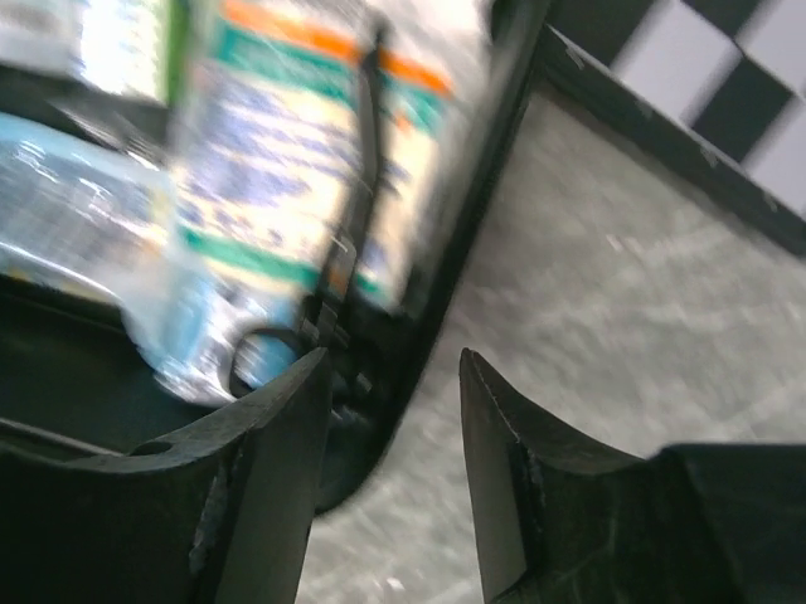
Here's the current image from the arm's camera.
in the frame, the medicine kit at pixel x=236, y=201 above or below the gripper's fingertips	Above.
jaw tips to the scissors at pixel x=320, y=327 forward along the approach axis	3.6 centimetres.
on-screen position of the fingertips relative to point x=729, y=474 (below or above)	Above.
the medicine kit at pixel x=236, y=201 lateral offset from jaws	6.0 centimetres left.
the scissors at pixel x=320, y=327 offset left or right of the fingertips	3.2 centimetres left.
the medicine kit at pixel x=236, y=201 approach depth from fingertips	6.1 centimetres.
